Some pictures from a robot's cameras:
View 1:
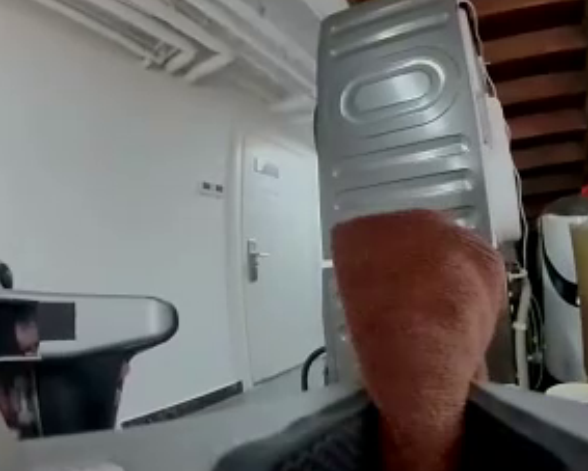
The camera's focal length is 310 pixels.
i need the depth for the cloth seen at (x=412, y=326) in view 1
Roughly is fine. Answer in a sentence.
I'd say 8 cm.
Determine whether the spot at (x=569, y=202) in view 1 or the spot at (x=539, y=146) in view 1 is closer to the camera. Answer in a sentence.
I'd say the spot at (x=569, y=202) in view 1.
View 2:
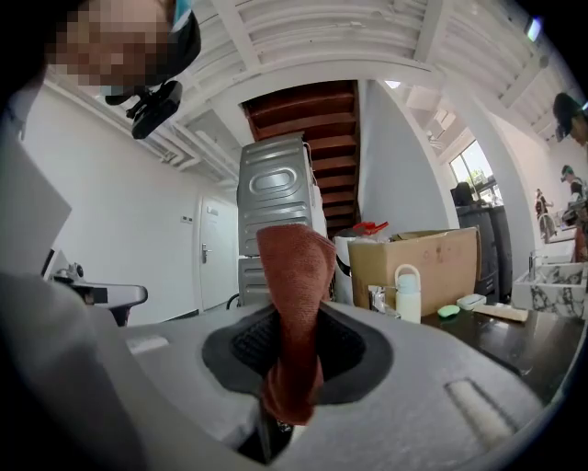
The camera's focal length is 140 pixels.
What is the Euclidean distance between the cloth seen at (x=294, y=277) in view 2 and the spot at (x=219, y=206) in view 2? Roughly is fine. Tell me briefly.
Estimated: 309 cm.
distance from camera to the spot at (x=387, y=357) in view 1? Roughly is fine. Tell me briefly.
8 cm from the camera.
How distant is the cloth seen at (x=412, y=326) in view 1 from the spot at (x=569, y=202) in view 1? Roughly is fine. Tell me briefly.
Just about 144 cm.
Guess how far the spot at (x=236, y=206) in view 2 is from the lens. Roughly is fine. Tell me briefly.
Close to 328 cm.
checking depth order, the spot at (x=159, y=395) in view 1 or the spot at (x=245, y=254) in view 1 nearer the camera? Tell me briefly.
Closer: the spot at (x=159, y=395) in view 1
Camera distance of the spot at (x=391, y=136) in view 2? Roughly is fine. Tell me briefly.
97 cm, roughly.
